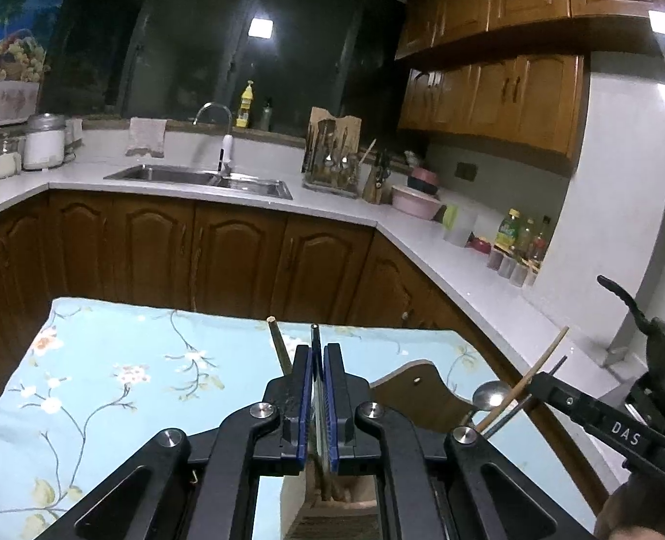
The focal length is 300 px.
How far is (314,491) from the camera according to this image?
0.459 ft

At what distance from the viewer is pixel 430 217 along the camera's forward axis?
158.2cm

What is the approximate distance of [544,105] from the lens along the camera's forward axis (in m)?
0.685

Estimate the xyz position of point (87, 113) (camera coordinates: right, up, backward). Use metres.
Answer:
(-1.507, 1.002, -1.207)

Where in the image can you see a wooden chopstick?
(279, 345)

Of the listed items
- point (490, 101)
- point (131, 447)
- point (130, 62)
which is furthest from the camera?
point (130, 62)

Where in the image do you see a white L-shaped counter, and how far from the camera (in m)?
[465, 279], 0.818 m

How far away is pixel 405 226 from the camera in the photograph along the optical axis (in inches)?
50.75

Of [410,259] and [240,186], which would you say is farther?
[240,186]

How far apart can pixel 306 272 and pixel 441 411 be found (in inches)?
42.12

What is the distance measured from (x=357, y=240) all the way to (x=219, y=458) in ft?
3.971

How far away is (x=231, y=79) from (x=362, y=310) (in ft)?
4.815

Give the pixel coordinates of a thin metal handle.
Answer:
(315, 342)

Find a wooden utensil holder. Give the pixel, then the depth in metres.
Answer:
(329, 513), 0.144 metres

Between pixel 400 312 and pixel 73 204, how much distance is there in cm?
134.7

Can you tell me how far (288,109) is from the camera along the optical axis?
155.8cm

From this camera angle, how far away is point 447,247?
1.128m

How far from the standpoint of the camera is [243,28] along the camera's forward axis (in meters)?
1.303

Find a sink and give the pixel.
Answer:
(202, 180)

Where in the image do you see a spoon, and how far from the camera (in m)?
(490, 392), 0.214 m

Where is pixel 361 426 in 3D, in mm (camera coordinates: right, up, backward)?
(8, -40, -70)

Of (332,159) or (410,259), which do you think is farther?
(332,159)

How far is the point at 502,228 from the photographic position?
3.684 feet
